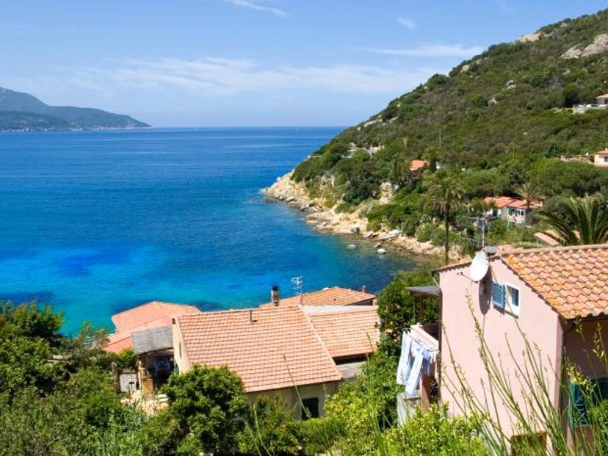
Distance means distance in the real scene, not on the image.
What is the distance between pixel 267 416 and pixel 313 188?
206 feet

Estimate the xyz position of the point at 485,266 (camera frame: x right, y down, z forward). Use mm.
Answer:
(3041, 633, 10842)

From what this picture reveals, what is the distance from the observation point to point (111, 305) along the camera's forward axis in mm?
41205

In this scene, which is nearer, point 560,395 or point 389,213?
point 560,395

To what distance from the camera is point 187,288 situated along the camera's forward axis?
43949 millimetres

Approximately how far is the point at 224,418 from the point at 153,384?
9482 mm

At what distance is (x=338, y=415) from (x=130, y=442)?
16.7 ft

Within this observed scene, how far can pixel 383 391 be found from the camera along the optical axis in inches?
502

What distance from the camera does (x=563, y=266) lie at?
1047 cm

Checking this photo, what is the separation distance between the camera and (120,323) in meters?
30.1

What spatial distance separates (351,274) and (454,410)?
33.4m

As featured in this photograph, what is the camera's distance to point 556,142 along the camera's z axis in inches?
2331

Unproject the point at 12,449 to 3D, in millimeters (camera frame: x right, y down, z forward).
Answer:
(-5042, 3865, 12027)

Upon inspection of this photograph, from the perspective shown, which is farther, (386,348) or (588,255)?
(386,348)

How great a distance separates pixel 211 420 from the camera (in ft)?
49.0

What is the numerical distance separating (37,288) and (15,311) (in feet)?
73.1

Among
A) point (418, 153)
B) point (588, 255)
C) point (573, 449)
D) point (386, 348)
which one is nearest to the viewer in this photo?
point (573, 449)

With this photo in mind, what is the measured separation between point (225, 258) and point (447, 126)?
35205 mm

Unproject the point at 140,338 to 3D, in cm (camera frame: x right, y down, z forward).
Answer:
(-571, 392, 2400)

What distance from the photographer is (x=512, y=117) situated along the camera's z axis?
7104 centimetres

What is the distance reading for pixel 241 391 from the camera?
52.3 feet

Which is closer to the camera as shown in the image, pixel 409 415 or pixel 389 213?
pixel 409 415

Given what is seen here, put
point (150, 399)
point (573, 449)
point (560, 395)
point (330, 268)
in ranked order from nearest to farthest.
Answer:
point (573, 449)
point (560, 395)
point (150, 399)
point (330, 268)
